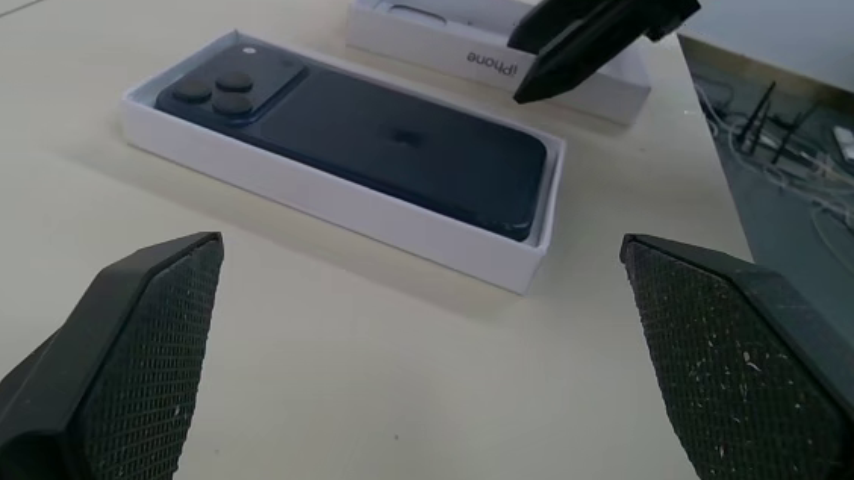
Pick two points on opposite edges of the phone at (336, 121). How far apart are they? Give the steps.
Actual span ≈ 15.7 cm
Opposite edges: (191, 71), (540, 193)
Span in the image = √((540 - 191)² + (193 - 71)²) = 370 px
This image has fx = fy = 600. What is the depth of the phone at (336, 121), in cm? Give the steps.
Depth = focal length · actual span / span in the image = 600 · 15.7 / 370 = 25.5 cm
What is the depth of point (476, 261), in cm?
21.7
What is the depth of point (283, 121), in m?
0.24
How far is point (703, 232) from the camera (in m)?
0.28
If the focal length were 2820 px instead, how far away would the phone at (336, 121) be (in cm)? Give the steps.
Depth = focal length · actual span / span in the image = 2820 · 15.7 / 370 = 119.7 cm
